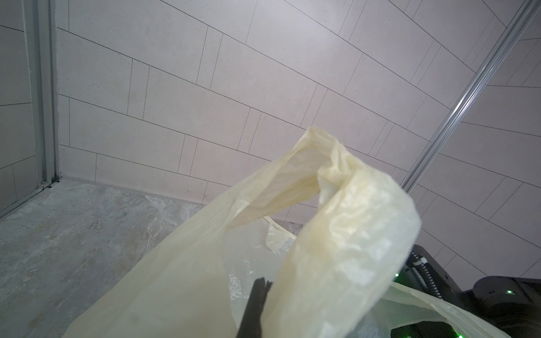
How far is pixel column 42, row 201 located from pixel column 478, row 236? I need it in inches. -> Best guess: 47.2 in.
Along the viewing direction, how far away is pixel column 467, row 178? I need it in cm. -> That's 65.8 cm.
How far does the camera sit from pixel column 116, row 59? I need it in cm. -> 45.1 cm.
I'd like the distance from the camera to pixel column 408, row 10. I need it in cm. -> About 55.0 cm from the camera.
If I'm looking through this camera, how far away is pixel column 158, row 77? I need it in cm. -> 48.4 cm.
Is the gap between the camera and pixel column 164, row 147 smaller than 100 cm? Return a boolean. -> true
